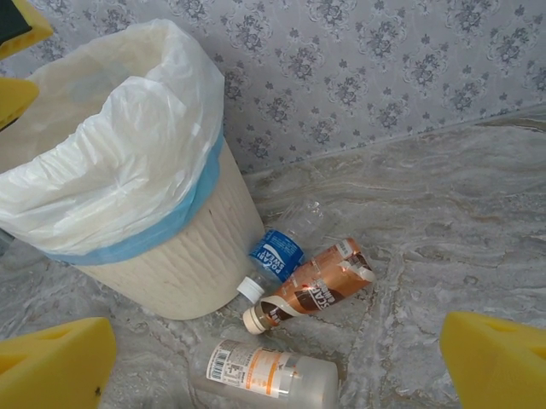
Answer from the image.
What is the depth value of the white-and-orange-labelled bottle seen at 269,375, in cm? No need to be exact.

32 centimetres

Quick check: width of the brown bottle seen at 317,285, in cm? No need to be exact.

5 centimetres

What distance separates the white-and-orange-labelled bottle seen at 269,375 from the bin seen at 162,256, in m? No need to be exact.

0.16 metres

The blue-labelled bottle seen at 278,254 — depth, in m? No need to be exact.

0.41 metres

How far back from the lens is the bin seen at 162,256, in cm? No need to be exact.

34 centimetres

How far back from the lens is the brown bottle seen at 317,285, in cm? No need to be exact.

38 centimetres

